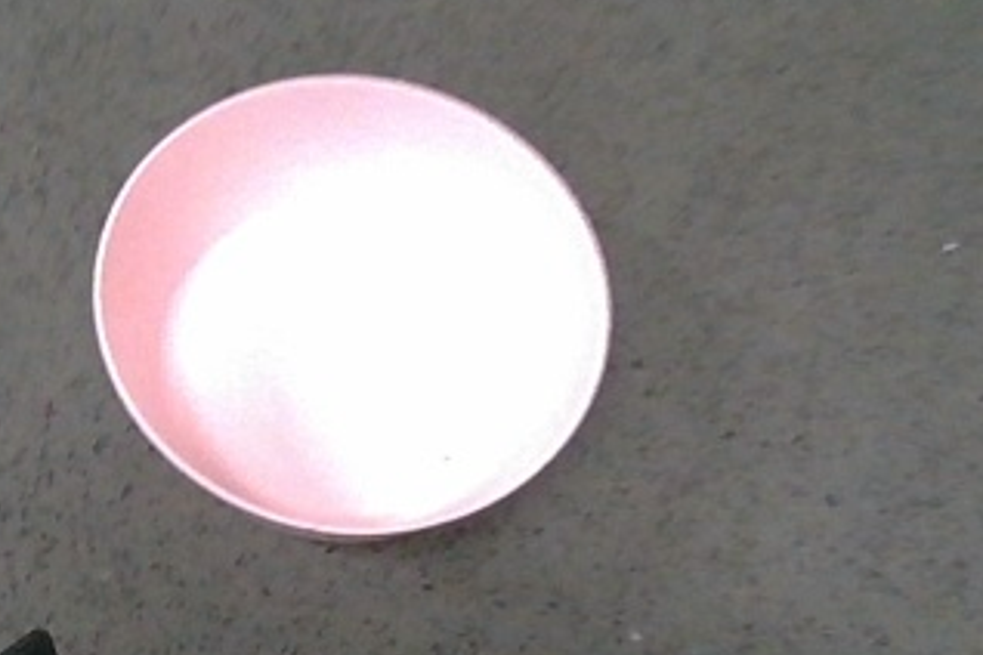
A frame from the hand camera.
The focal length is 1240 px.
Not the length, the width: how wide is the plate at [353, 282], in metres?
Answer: About 0.119 m
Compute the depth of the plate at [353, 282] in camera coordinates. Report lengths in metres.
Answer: About 0.338 m
